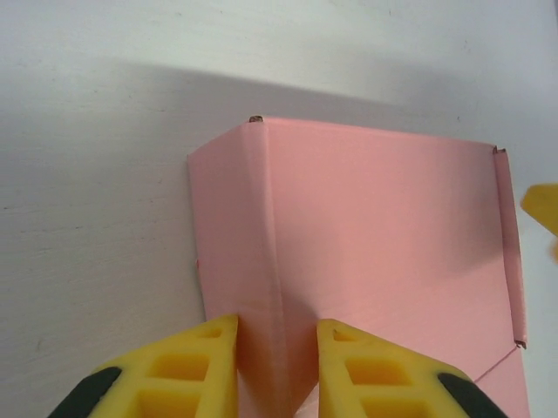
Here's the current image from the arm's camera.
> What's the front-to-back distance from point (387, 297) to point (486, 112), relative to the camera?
16.5 centimetres
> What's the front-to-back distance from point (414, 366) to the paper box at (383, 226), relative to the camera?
4.7 centimetres
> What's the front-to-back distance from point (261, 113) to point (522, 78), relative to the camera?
21.4 centimetres
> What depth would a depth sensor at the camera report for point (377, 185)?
11.4 centimetres
